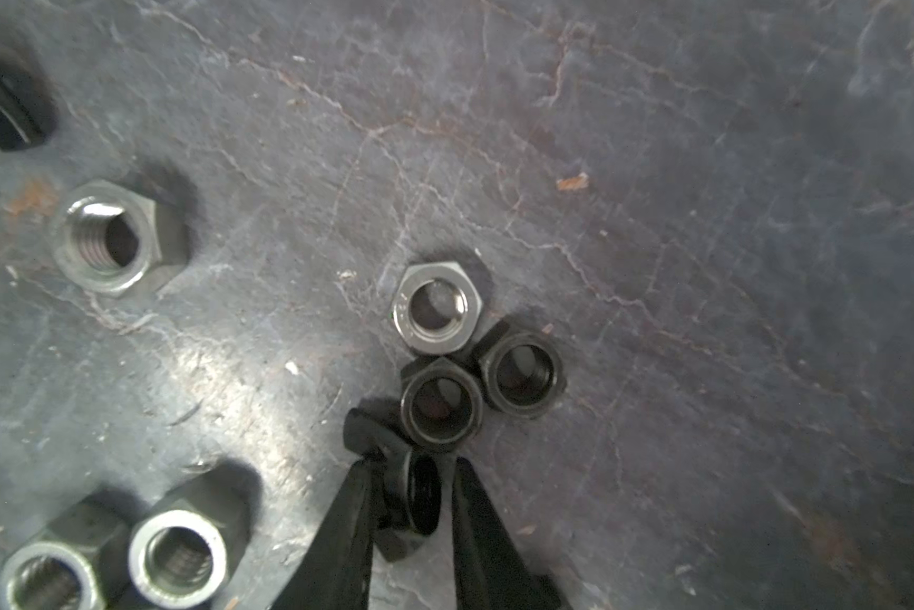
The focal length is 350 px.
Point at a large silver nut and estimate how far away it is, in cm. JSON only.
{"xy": [191, 544], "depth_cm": 9.7}
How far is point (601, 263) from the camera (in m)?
0.099
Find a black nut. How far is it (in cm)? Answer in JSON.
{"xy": [518, 357], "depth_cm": 9.6}
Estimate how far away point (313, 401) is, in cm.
9.7
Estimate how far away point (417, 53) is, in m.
0.093
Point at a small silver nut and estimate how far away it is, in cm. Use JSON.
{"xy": [117, 236], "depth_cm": 9.2}
